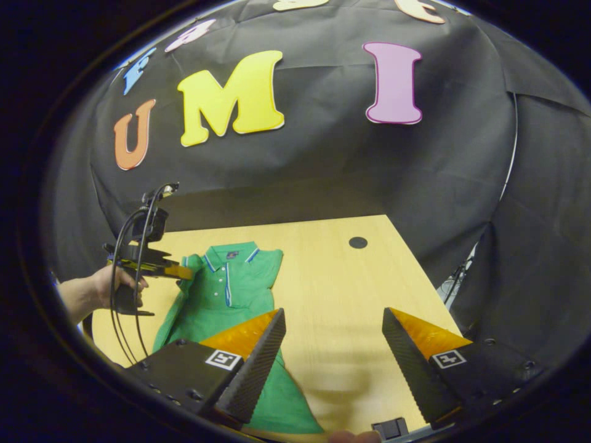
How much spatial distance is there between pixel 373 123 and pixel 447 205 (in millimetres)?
380

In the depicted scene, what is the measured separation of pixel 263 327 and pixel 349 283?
0.348 meters

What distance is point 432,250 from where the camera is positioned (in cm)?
59.0

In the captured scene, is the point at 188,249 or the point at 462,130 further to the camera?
the point at 188,249

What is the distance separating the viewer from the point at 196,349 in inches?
2.80

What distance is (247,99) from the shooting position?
42.4cm

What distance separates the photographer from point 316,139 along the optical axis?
0.474m

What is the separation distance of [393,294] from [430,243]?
1.168 ft

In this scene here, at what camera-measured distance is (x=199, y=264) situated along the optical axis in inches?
20.19

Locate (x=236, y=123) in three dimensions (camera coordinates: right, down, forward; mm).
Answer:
(-175, -301, 467)

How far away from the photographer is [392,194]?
58.2cm

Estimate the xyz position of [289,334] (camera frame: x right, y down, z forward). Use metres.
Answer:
(-0.024, 0.246, 0.327)

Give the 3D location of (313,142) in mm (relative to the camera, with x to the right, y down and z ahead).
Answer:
(40, -235, 480)

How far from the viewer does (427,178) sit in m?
0.498

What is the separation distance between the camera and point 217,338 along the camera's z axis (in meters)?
0.095

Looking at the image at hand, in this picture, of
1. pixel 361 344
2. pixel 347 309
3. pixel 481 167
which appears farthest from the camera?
pixel 481 167

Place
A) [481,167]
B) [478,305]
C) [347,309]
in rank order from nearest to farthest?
[347,309], [481,167], [478,305]

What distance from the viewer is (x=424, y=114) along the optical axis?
0.374m

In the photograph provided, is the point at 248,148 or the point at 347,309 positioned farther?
the point at 248,148

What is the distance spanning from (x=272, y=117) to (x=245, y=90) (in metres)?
0.129

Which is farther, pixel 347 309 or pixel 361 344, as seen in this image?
pixel 347 309

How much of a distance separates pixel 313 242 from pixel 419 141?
0.460 metres

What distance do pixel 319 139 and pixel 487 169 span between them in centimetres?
56.1
